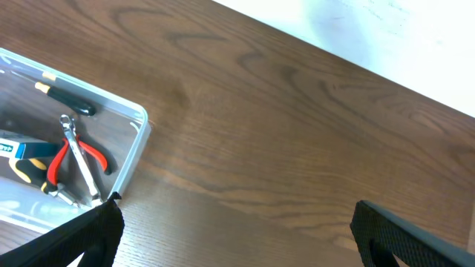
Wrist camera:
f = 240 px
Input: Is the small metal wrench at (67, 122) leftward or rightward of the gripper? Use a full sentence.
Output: The small metal wrench at (67, 122) is positioned to the gripper's left.
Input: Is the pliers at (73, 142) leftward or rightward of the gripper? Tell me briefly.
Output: The pliers at (73, 142) are positioned to the gripper's left.
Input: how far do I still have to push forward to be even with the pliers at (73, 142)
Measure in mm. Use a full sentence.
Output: Projected onto the approach axis, the distance from the fingertips to the pliers at (73, 142) comes to 265 millimeters.
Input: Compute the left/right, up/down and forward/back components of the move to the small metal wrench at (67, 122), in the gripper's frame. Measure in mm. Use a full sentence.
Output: Move 281 millimeters to the left, 77 millimeters down and 293 millimeters forward.
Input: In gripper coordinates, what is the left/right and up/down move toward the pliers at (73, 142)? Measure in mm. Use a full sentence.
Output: The gripper should go 260 millimeters to the left and 100 millimeters down.
